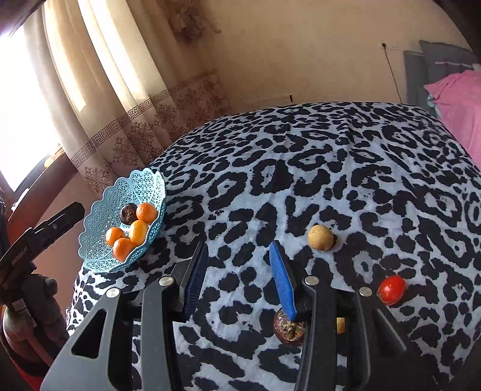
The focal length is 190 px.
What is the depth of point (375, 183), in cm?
19.7
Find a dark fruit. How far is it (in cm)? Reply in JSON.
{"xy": [289, 328], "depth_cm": 11.8}
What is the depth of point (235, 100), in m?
1.560
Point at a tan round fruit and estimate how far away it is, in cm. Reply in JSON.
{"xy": [321, 237], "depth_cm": 16.4}
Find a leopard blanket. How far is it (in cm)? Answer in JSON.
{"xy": [331, 150], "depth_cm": 26.7}
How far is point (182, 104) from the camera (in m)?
1.106
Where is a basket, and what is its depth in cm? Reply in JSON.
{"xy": [99, 210], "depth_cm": 31.2}
